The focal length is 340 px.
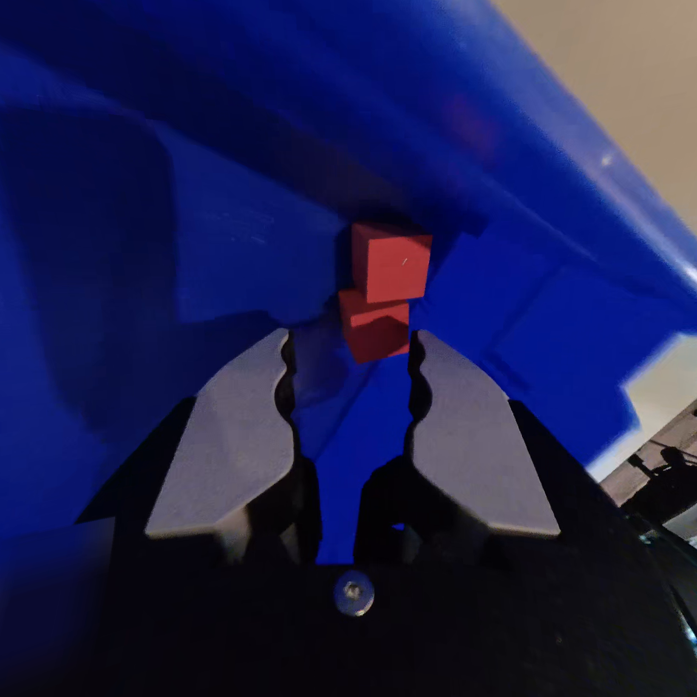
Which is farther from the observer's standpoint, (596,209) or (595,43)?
(595,43)

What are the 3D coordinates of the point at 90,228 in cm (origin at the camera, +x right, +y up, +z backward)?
(-9.0, 4.2, -12.3)

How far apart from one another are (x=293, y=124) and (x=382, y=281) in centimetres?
6.1

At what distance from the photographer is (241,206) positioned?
13.0cm

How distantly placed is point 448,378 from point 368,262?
0.176ft

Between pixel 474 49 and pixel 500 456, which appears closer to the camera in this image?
pixel 474 49

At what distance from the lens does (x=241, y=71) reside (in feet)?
0.32

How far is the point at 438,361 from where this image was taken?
0.11 meters

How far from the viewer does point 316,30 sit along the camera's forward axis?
48 millimetres

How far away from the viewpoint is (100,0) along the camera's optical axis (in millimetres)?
92

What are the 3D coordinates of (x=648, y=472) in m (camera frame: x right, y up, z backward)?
(1.242, -0.513, -1.383)

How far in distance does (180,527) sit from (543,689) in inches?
2.32

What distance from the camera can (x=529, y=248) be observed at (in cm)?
12.2

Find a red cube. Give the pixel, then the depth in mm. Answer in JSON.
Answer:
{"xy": [375, 337], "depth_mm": 146}

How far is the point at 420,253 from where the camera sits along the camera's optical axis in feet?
0.43

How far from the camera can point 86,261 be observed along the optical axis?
5.02 inches

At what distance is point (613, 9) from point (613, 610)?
0.19m
